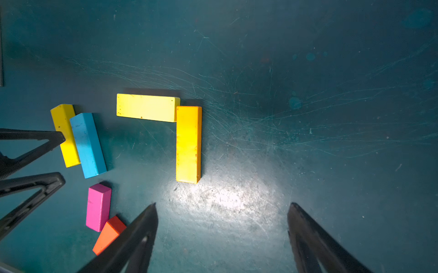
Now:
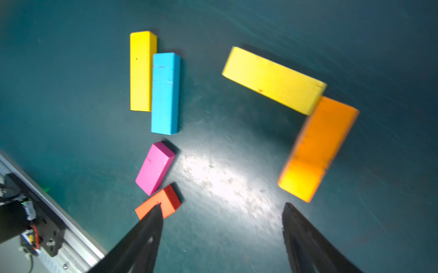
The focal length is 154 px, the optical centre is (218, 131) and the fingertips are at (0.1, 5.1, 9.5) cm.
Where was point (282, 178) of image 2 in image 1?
[176, 173]
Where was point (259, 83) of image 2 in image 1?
[139, 112]
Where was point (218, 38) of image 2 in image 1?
[110, 90]
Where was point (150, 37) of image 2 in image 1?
[64, 107]
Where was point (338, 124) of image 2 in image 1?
[192, 120]
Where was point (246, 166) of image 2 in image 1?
[160, 175]
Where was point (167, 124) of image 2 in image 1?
[93, 167]
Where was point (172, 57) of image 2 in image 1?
[82, 116]
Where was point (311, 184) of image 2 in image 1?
[194, 170]
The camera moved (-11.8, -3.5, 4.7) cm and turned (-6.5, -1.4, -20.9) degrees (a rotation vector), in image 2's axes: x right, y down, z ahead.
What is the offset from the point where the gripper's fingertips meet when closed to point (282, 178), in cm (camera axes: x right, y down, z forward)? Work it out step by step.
Match in image 1: (176, 173)
Lens distortion: small
Without the rotation = (176, 173) rotated by (6.5, 1.4, 20.9) degrees = (172, 138)
Disparity in x = 172 − 282 = -110 px
Pixels from centre = 172 − 218 = -46 px
Depth = (focal length × move right − pixels from centre × move ahead) ÷ disparity = (154 × (-11.8) − (-46) × 4.7) ÷ (-110) = (-1817.2 − (-216.2)) ÷ (-110) = -1601 ÷ (-110) = 14.6 cm
Right of the camera ≈ 6.1 cm
Down from the camera ≈ 4.1 cm
From the fingertips = (right, down, depth) − fingertips = (6.1, 4.1, 14.6) − (0.1, 5.1, 9.5) = (6.0, -1.0, 5.1) cm
Between the fingers? no
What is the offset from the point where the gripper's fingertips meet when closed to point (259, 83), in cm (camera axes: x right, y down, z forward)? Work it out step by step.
Match in image 1: (139, 112)
Lens distortion: small
Without the rotation = (139, 112) rotated by (6.5, 1.4, 20.9) degrees = (157, 68)
Disparity in x = 157 − 259 = -102 px
Pixels from centre = 157 − 218 = -61 px
Depth = (focal length × move right − pixels from centre × move ahead) ÷ disparity = (154 × (-11.8) − (-61) × 4.7) ÷ (-102) = (-1817.2 − (-286.7)) ÷ (-102) = -1530.5 ÷ (-102) = 15.0 cm
Right of the camera ≈ 4.0 cm
Down from the camera ≈ -4.4 cm
From the fingertips = (right, down, depth) − fingertips = (4.0, -4.4, 15.0) − (0.1, 5.1, 9.5) = (3.9, -9.5, 5.5) cm
Between the fingers? no
